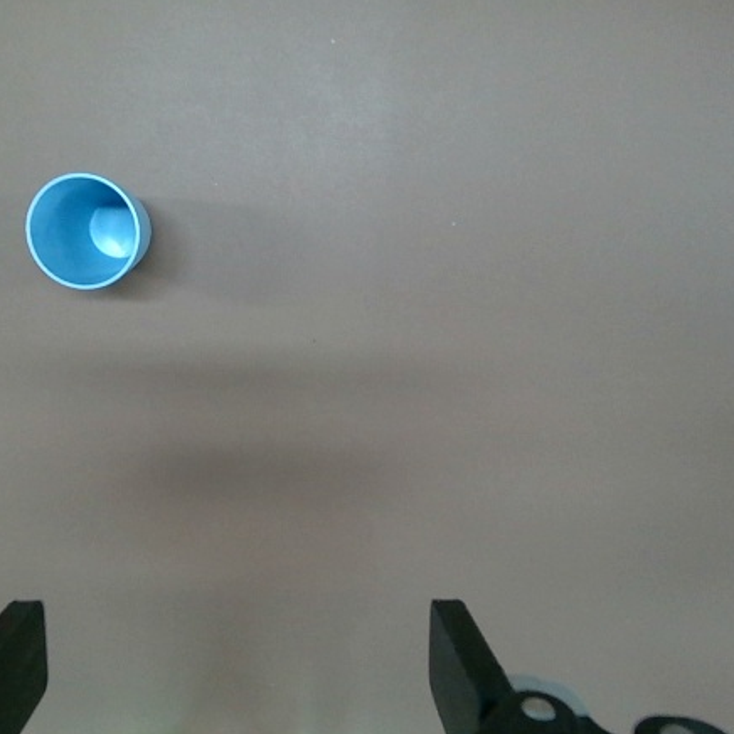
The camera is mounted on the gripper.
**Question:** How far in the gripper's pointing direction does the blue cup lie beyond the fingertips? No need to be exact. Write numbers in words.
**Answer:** thirty-nine centimetres

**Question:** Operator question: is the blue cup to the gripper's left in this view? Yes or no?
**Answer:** yes

